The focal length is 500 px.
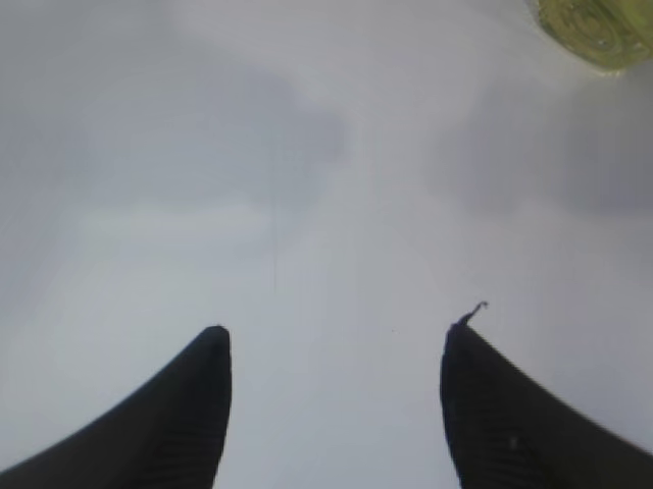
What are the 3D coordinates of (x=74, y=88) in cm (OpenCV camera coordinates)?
(-12.2, -6.8, 24.6)

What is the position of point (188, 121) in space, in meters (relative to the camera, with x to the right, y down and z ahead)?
(-0.068, -0.053, 0.248)

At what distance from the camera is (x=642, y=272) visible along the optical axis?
0.845 feet

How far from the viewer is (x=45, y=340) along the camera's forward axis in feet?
0.854

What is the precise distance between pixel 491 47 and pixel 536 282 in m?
0.120

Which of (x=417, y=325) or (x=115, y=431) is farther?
(x=417, y=325)

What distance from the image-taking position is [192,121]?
0.814ft

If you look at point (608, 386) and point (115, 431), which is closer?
point (115, 431)

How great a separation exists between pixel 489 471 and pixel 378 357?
0.173 m

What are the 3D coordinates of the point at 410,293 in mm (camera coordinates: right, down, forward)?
(43, 34, 259)

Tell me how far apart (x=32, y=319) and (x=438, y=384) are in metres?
0.212

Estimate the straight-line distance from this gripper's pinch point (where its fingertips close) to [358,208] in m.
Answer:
0.140

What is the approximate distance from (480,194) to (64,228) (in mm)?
209

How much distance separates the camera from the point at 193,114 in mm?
248

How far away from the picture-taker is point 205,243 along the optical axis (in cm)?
25.5

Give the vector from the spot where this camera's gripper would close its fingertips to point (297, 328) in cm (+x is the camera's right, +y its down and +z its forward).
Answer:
(-1.7, 2.1, 14.0)

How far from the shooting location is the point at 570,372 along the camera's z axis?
26.4cm

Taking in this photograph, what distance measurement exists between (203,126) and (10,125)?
0.094 meters

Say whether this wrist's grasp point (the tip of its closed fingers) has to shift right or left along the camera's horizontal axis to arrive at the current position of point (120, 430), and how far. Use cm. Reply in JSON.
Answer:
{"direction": "left", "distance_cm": 3.3}

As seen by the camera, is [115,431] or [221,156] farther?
[221,156]

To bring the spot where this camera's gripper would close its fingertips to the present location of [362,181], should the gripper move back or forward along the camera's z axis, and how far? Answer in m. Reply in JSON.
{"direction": "forward", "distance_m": 0.132}

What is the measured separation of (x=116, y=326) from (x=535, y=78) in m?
0.244

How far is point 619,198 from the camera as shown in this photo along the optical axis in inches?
9.98

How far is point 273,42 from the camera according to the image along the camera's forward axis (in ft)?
0.801

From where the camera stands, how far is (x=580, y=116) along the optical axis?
0.817ft
